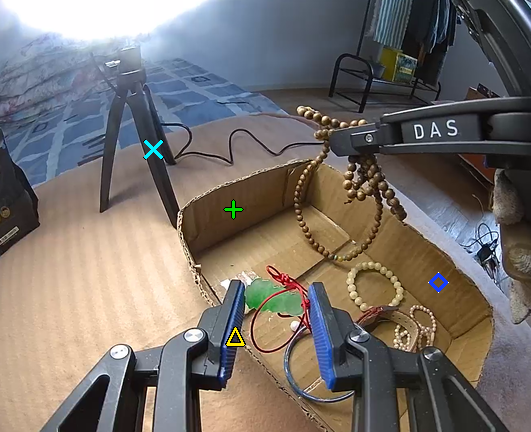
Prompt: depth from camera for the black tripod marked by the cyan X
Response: It's roughly 23.2cm from the lens.

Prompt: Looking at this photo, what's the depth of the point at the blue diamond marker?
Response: I'd estimate 19.1cm.

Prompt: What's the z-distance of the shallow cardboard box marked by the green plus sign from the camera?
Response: The camera is 23.8cm from the shallow cardboard box marked by the green plus sign.

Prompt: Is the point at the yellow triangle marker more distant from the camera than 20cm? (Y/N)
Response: N

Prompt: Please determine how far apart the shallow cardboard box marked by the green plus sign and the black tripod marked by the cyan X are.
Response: 10.6cm

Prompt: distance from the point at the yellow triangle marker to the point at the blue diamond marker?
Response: Roughly 20.7cm.

